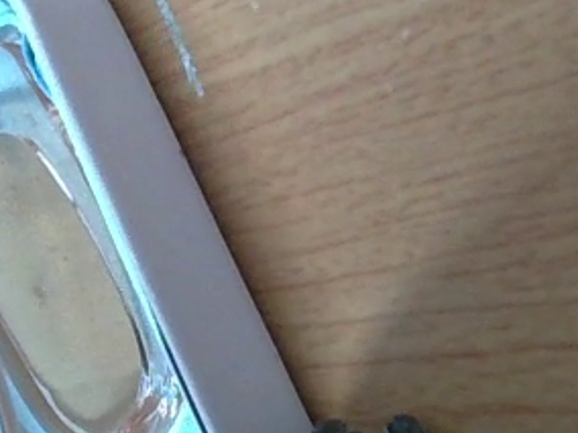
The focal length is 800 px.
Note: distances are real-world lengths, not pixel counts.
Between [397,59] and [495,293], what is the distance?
0.087 feet

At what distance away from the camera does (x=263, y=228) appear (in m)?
0.103

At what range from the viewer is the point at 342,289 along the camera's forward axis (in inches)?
3.80

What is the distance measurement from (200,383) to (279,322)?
0.014 metres

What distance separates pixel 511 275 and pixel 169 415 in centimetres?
5.4

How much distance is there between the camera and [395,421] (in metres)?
0.087

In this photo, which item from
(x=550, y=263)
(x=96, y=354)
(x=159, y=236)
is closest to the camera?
(x=550, y=263)

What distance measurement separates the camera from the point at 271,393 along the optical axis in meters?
0.102

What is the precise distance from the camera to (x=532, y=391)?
8.2 centimetres

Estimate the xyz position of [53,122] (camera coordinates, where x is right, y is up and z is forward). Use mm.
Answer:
(-32, 13, 110)

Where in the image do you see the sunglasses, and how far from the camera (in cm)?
[45, 283], 13.0 cm

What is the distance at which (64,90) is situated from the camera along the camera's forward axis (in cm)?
10.1

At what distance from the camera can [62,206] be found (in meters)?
0.119

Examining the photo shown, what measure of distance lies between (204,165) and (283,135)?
0.016 m

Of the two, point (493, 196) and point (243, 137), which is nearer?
point (493, 196)

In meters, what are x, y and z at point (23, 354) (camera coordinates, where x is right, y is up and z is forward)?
(-0.044, -0.023, 0.139)

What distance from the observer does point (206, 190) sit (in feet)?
0.357

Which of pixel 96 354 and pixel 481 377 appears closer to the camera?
pixel 481 377
